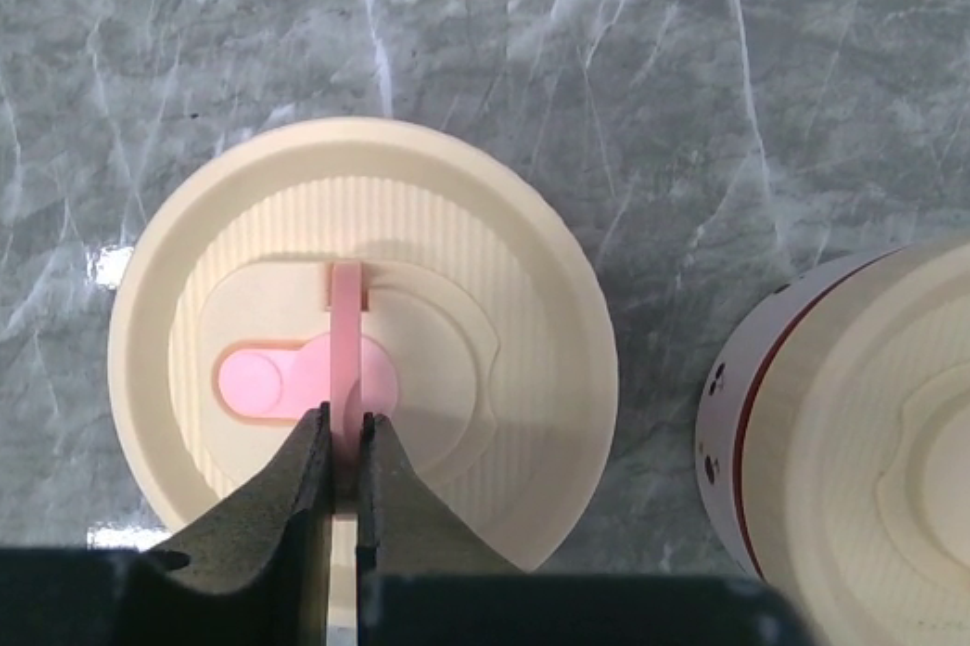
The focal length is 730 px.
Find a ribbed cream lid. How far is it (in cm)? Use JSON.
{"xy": [405, 290], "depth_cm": 15.8}
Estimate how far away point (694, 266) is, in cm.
22.0
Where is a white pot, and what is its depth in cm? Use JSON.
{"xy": [857, 450], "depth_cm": 16.0}
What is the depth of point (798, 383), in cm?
16.0
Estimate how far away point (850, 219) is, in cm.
21.5
